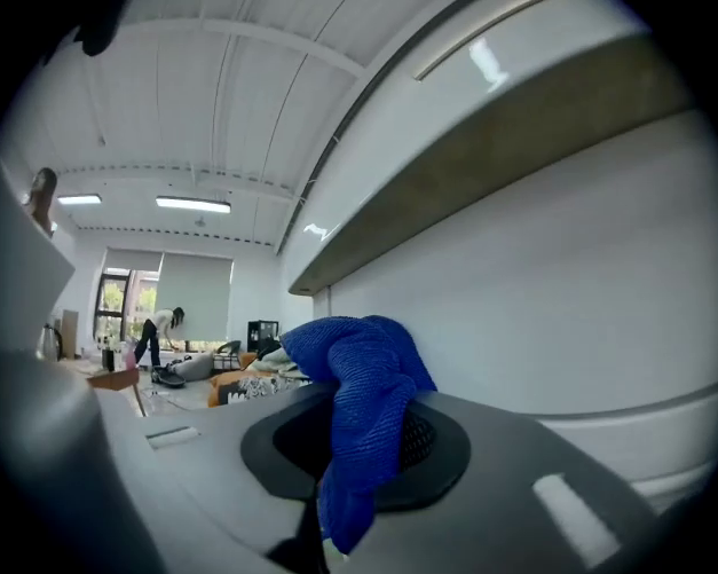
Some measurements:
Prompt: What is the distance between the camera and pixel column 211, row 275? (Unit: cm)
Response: 317.5 cm or so.

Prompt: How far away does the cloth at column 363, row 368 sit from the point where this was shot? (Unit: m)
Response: The camera is 0.077 m from the cloth at column 363, row 368.

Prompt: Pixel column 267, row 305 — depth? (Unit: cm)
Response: 352.9 cm, roughly.

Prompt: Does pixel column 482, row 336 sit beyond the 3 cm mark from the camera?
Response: Yes.

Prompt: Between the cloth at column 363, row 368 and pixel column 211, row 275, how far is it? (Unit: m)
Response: About 4.527 m.

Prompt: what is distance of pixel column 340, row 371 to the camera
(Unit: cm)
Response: Depth: 8.0 cm.

